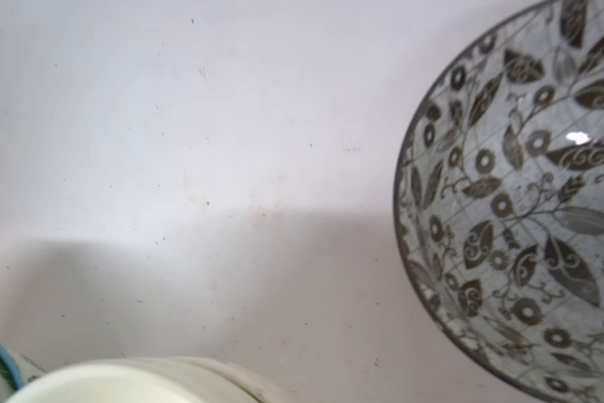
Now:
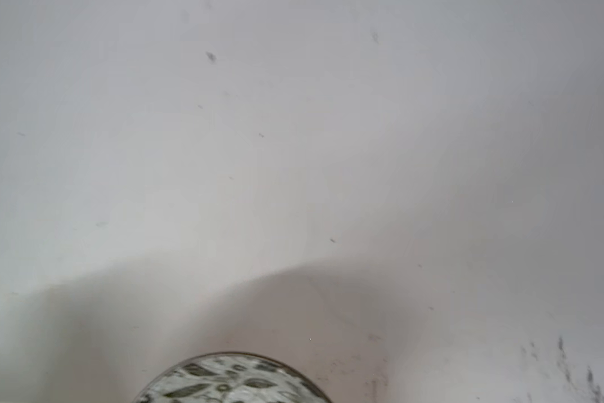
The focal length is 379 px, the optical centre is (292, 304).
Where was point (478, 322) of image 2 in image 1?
out of view
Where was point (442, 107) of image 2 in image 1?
out of view
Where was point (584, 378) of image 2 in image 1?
out of view
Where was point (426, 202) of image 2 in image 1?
out of view
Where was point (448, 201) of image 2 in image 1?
out of view
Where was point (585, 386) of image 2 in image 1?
out of view
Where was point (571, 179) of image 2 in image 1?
out of view
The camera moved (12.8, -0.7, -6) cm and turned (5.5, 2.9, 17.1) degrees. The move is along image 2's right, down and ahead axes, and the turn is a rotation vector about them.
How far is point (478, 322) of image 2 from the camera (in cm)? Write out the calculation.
In image 1: out of view, so can't triangulate
Depth ~ 18.7 cm
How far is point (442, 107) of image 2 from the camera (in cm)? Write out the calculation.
In image 1: out of view, so can't triangulate
Depth ~ 20.5 cm
